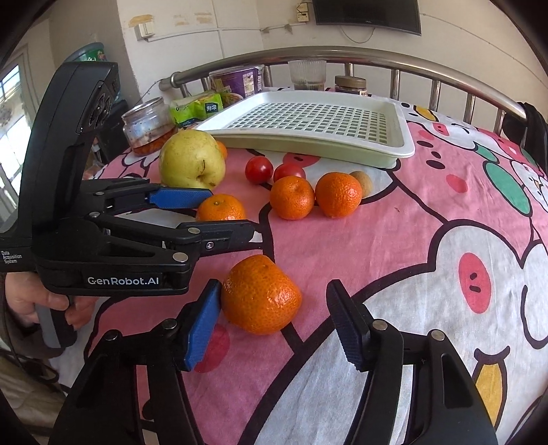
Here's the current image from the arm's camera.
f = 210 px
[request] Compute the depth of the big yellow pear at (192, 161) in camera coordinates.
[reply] Around 17.4cm
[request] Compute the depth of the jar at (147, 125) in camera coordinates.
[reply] Around 31.5cm
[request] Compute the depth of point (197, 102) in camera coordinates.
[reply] Around 37.0cm
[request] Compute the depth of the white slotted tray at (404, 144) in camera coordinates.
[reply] Around 18.6cm
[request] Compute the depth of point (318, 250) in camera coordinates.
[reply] Around 15.5cm
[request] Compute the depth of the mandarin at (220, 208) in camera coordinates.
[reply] Around 15.7cm
